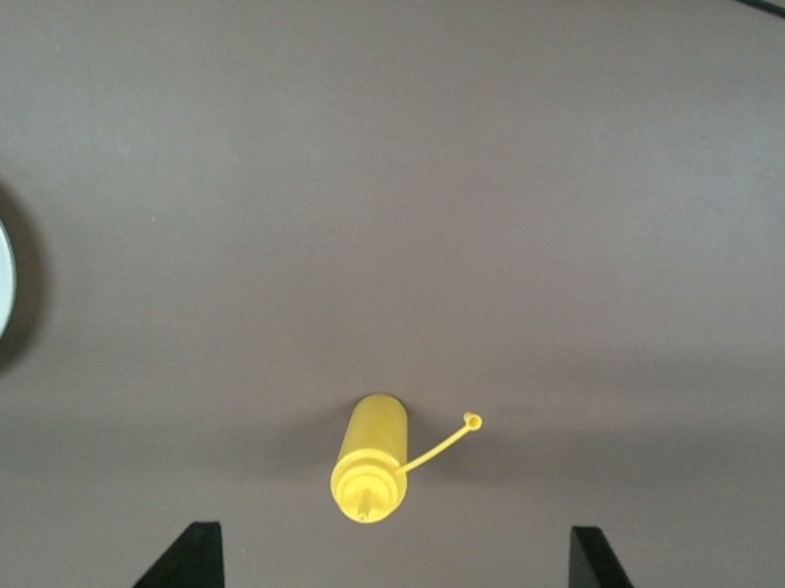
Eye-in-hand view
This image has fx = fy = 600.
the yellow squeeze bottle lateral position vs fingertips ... left 0.030 m
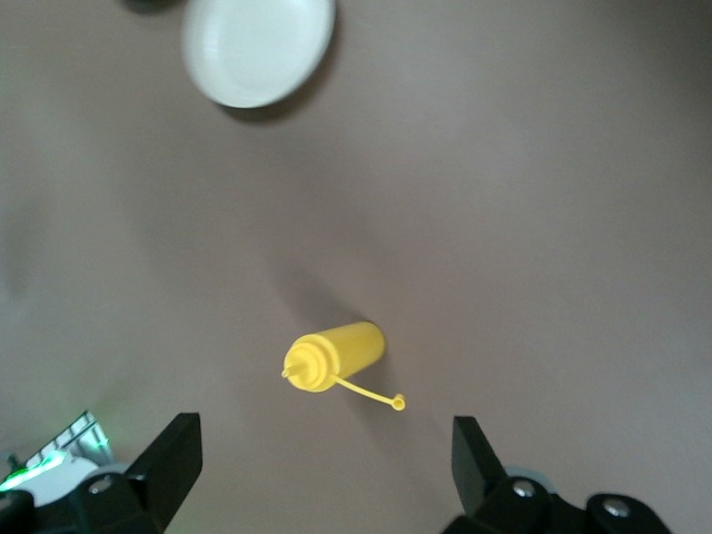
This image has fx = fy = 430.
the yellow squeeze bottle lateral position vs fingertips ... left 0.017 m
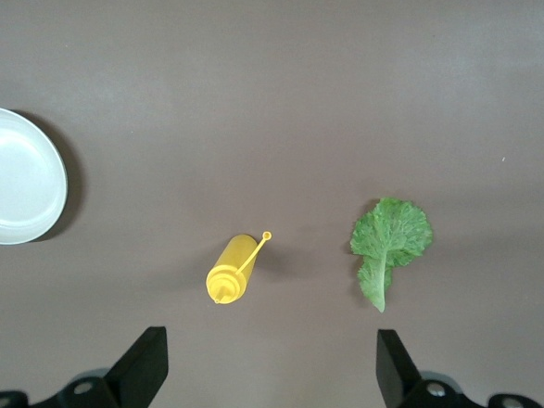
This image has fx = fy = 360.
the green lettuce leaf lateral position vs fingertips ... right 0.155 m
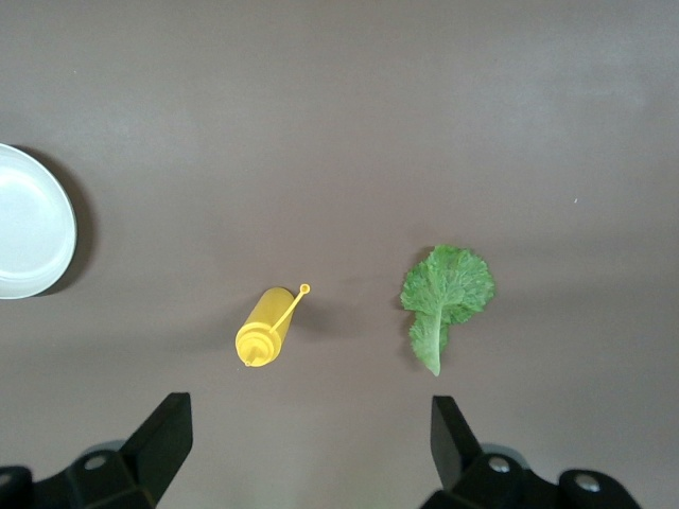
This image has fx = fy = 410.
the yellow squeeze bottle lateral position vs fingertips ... left 0.069 m
